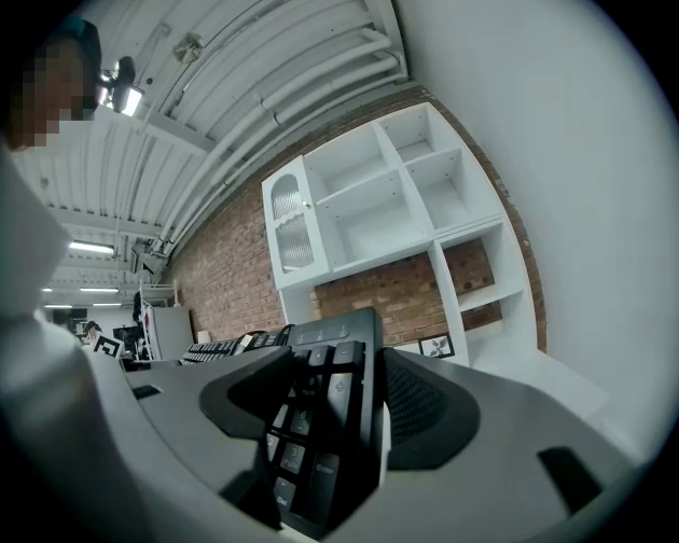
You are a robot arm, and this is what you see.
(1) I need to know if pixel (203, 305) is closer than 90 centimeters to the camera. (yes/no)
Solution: no
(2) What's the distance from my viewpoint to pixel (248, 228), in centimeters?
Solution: 134.6 centimeters
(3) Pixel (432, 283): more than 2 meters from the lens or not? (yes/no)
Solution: no
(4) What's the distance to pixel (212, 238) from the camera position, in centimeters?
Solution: 162.9 centimeters
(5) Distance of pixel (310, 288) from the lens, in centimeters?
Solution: 105.1 centimeters
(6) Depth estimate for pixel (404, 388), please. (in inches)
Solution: 3.1 inches
